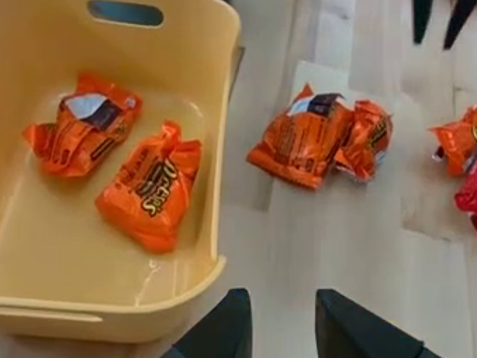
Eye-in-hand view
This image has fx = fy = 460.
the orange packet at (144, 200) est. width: 4.4 cm
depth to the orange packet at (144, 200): 25.6 cm
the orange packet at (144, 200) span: 6.8 cm
